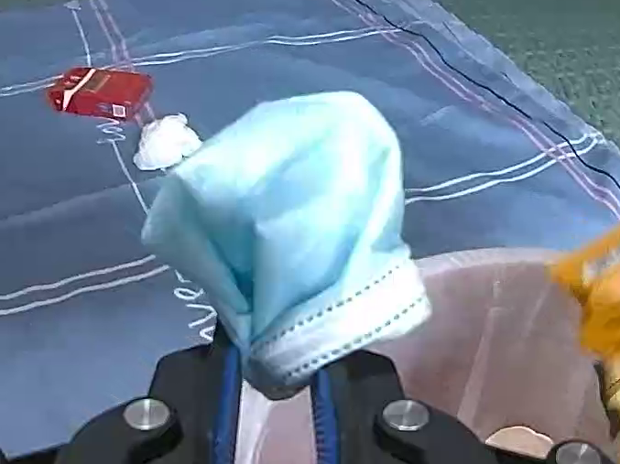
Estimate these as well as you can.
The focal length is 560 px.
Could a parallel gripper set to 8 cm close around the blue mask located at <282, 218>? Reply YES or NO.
YES
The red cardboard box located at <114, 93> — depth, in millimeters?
534 mm
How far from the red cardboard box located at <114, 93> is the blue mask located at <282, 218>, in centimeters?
47.2 cm
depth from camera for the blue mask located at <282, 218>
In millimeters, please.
96 mm
